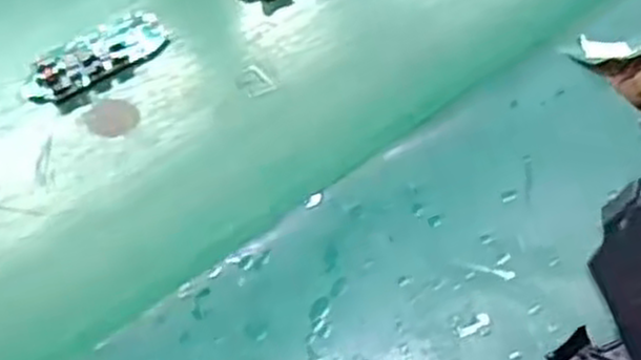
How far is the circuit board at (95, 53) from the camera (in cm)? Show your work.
Edge pixels: (21, 94), (164, 26)
True size ≈ 10.6 cm
Size in pixels = sqrt((164 - 21)^2 + (94 - 26)^2) = 158 px
Focal length ≈ 820 px
Distance from the camera = focal length * true size / size in pixels = 820 * 10.6 / 158 = 55.0 cm
